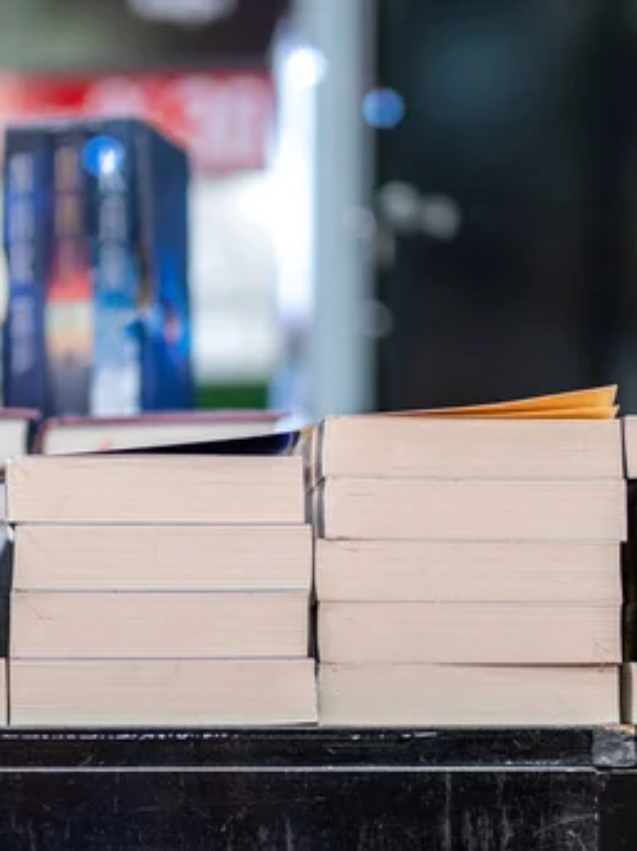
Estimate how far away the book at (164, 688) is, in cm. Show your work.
Endpoints: (7, 692), (316, 692)
Actual size ≈ 13.9 cm
Apparent size = 316 - 7 = 309 px
Focal length ≈ 3620 px
Distance from the camera = focal length × actual size / apparent size = 3620 × 13.9 / 309 = 162.8 cm
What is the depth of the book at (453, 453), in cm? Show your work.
Endpoints: (320, 447), (621, 449)
Actual size ≈ 13.6 cm
Apparent size = √((621 - 320)² + (449 - 447)²) = 301 px
Distance from the camera = focal length × actual size / apparent size = 3620 × 13.6 / 301 = 163.6 cm
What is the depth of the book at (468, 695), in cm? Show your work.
Endpoints: (318, 695), (621, 695)
Actual size ≈ 13.6 cm
Apparent size = 621 - 318 = 303 px
Distance from the camera = focal length × actual size / apparent size = 3620 × 13.6 / 303 = 162.5 cm
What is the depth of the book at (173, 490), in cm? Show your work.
Endpoints: (5, 490), (305, 490)
Actual size ≈ 13.5 cm
Apparent size = 305 - 5 = 300 px
Distance from the camera = focal length × actual size / apparent size = 3620 × 13.5 / 300 = 162.9 cm
